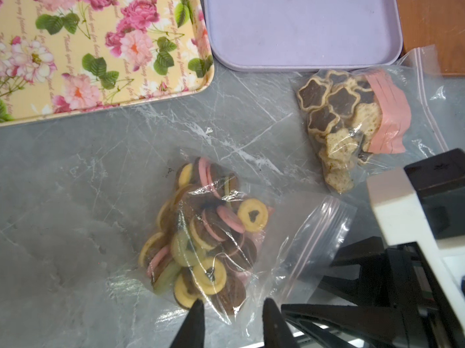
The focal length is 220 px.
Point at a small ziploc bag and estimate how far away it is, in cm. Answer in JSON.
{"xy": [206, 258], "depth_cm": 17.1}
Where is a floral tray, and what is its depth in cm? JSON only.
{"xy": [48, 55], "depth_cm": 19.7}
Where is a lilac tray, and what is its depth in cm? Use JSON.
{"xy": [271, 31], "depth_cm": 23.7}
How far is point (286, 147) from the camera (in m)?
0.23
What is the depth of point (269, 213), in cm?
21.9
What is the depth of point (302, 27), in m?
0.24
